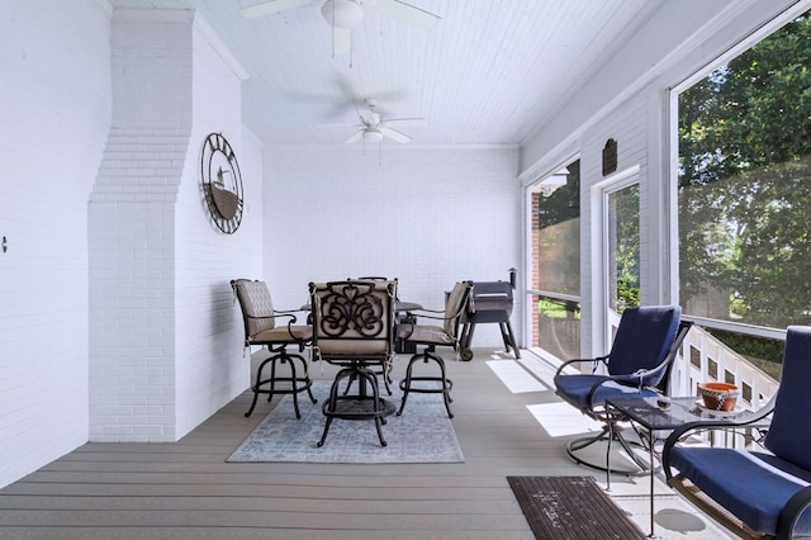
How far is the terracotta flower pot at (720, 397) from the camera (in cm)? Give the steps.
Endpoints: (698, 393), (739, 393)
Physical span ≈ 18.9 cm
Apparent span = 739 - 698 = 41 px
Focal length ≈ 430 px
Distance from the camera = focal length · physical span / apparent span = 430 · 18.9 / 41 = 198.2 cm
